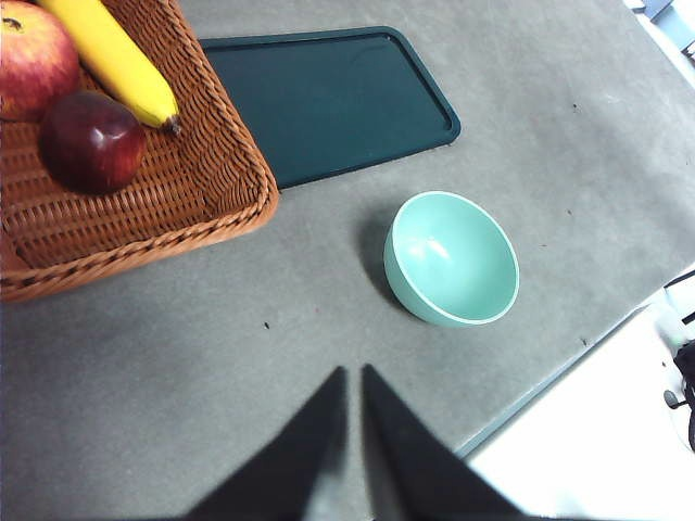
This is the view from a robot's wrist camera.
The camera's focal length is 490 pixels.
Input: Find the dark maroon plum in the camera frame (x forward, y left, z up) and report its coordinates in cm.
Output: (30.4, 16.1, 7.4)
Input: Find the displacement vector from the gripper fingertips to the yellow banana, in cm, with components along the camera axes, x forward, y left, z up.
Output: (23.5, 17.5, 17.8)
